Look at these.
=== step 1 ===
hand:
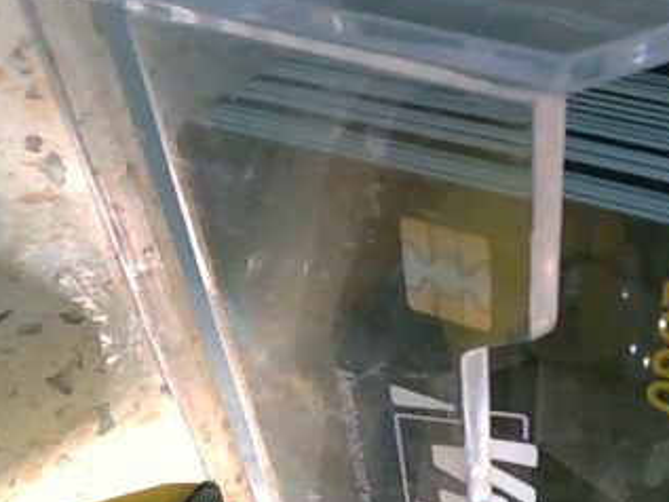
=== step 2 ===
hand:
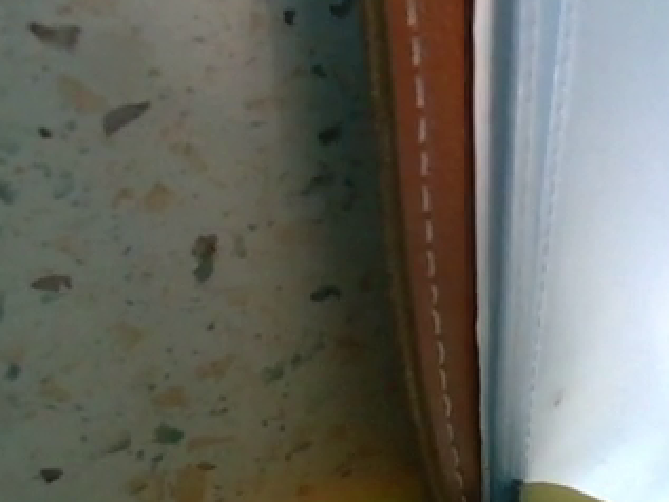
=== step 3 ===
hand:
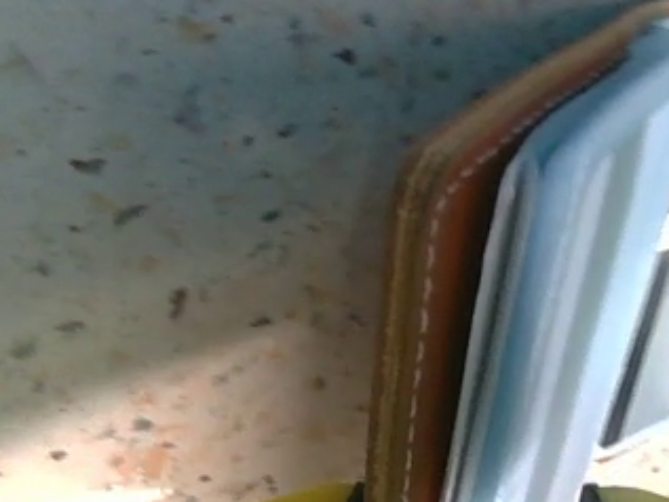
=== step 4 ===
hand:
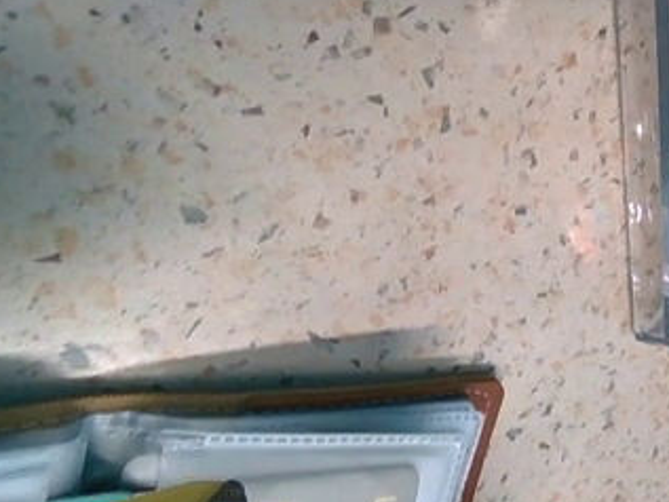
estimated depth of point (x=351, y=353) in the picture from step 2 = 8.5 cm.
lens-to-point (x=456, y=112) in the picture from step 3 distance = 11.0 cm.
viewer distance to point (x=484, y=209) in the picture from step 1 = 6.2 cm.
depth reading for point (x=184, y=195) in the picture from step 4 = 12.5 cm.
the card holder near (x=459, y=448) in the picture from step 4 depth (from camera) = 14.7 cm.
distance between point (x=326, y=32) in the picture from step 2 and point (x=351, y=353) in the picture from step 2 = 3.3 cm.
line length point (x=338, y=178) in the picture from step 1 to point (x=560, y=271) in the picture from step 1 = 2.0 cm.
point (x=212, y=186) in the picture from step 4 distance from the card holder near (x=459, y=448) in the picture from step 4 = 6.4 cm.
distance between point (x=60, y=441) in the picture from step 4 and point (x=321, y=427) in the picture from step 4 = 4.1 cm.
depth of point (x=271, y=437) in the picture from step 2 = 8.5 cm.
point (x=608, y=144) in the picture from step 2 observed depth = 7.9 cm.
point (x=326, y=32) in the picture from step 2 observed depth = 7.0 cm.
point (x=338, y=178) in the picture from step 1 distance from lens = 6.9 cm.
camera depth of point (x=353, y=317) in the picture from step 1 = 7.9 cm.
